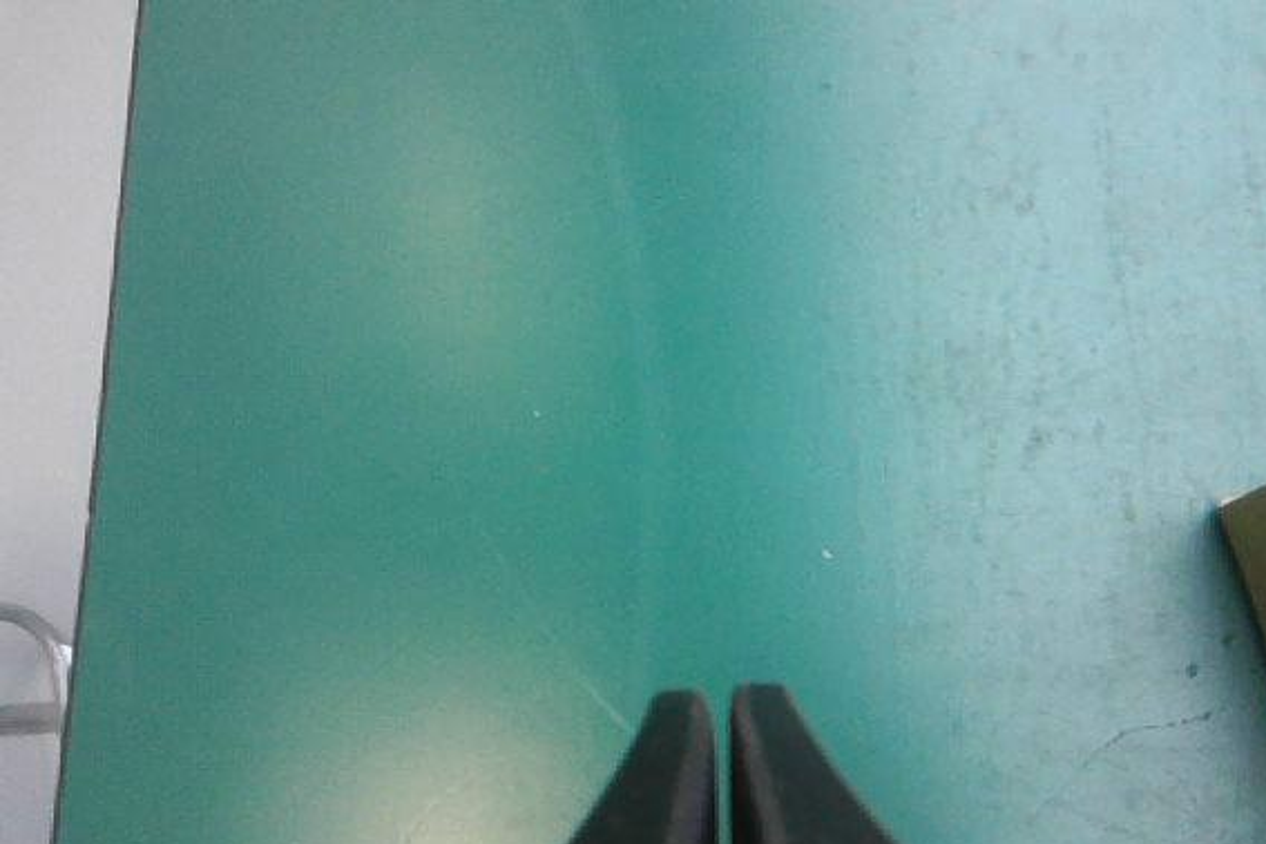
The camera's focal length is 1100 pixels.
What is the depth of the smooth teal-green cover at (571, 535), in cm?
35.2
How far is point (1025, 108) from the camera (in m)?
0.351
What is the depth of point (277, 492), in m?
0.371
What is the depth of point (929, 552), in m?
0.331
